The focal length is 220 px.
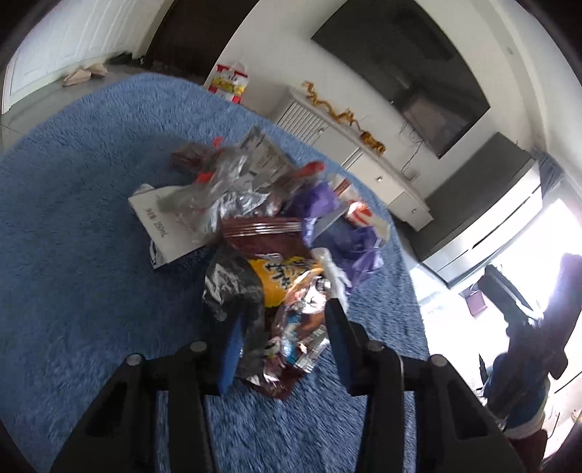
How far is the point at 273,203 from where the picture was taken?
0.537ft

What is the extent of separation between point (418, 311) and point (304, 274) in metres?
0.280

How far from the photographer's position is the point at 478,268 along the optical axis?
2002mm

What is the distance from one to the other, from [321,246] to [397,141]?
6.205 ft

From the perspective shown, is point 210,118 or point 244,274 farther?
point 210,118

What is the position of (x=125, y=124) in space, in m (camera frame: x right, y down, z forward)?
(-0.184, -0.137, 0.175)

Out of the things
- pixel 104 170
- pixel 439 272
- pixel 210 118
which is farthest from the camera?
pixel 439 272

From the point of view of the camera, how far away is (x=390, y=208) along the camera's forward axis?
72.95 inches

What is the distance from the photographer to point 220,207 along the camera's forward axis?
12.2cm

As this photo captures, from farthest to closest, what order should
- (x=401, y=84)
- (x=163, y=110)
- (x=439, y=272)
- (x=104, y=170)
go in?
(x=439, y=272) → (x=401, y=84) → (x=163, y=110) → (x=104, y=170)

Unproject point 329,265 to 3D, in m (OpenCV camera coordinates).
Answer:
(0.033, 0.016, 0.178)

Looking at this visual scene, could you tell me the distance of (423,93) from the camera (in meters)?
1.227

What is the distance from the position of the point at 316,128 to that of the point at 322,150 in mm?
176

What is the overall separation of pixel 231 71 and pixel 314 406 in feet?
5.327

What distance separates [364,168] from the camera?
1.567m

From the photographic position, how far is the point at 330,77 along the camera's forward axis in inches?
49.40

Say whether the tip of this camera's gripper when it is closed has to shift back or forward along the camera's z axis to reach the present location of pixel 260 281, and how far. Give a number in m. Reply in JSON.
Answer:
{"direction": "back", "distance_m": 0.021}

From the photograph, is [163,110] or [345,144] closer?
[163,110]

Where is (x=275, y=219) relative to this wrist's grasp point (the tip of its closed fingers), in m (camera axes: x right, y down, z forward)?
(-0.008, -0.052, 0.022)

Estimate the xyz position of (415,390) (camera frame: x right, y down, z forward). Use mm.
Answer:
(48, 55, 61)

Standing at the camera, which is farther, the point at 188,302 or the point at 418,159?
the point at 418,159

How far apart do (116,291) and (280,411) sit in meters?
0.129

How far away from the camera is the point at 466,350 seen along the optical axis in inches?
67.87

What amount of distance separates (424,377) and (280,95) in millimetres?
1756

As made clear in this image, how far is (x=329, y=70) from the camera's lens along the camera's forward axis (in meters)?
1.213

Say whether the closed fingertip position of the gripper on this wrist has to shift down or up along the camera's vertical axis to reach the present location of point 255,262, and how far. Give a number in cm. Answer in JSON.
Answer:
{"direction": "up", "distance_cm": 2.6}

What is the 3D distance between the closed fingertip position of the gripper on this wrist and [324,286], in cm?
3.6
